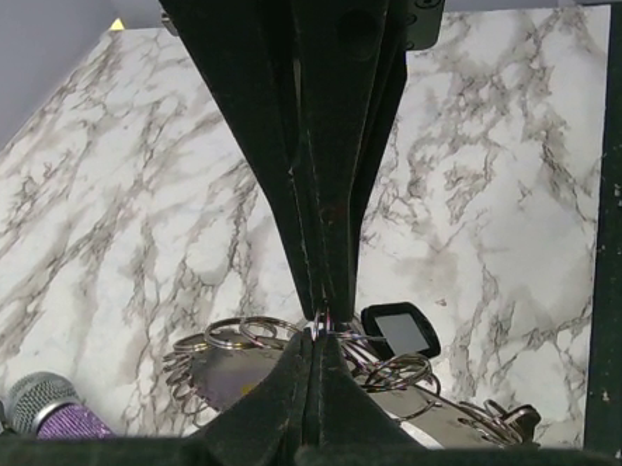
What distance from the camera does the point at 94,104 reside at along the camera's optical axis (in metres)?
0.757

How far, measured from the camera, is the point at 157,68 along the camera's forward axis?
776 millimetres

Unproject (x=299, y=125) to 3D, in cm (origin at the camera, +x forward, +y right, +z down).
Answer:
(12.0, -0.2, -2.3)

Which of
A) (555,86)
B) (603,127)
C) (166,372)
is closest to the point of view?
(166,372)

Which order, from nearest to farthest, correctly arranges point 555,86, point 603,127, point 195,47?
point 195,47 < point 603,127 < point 555,86

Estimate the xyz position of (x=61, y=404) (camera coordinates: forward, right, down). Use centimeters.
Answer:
(40.6, -18.5, 12.8)

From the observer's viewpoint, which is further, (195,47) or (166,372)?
(166,372)

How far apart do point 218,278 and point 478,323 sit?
231mm

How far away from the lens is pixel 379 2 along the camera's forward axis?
0.322 ft

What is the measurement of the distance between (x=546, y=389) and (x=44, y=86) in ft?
2.522

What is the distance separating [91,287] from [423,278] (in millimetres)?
316

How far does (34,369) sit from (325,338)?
0.436m

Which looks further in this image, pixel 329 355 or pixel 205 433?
pixel 329 355

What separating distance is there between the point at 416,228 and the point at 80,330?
0.315 m

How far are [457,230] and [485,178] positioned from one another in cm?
6.5

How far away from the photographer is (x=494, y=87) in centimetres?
57.1

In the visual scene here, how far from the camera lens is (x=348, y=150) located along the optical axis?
120 mm

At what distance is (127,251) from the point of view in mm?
553

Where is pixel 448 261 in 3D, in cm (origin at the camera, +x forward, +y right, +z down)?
(44.5, 11.3, 2.4)

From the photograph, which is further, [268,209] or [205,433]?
[268,209]

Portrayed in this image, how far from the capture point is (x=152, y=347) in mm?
468

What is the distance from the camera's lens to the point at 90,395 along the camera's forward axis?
17.80 inches

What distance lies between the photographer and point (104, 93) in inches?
30.33
